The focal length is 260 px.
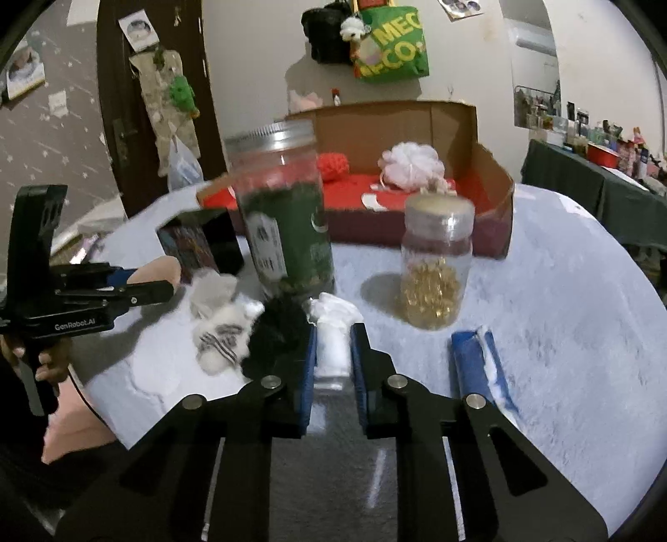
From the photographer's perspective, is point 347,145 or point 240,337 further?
point 347,145

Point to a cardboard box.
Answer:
(496, 200)

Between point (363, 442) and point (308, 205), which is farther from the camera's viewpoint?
point (308, 205)

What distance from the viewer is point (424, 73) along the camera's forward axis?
0.819 metres

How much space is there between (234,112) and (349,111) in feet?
4.365

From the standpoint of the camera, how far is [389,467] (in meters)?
0.087

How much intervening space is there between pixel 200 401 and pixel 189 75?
1.763 m

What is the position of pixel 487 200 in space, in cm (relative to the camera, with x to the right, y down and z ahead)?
(18.0, -7.5, 25.0)

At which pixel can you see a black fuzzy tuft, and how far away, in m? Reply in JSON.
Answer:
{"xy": [275, 329], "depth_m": 0.134}

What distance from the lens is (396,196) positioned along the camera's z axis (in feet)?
1.135

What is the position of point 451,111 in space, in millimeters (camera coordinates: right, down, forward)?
(197, -254, 335)

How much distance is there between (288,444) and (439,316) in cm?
11.4

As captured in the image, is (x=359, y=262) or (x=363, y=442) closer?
(x=363, y=442)

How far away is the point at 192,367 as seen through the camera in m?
0.147

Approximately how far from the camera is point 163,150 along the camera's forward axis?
103.7cm

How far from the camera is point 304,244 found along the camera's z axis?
155mm

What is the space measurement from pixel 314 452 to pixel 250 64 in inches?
66.81

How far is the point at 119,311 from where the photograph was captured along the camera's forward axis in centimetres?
14.0

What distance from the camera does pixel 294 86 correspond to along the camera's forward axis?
114.8 centimetres

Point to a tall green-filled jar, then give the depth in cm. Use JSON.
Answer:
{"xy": [288, 217], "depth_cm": 14.3}
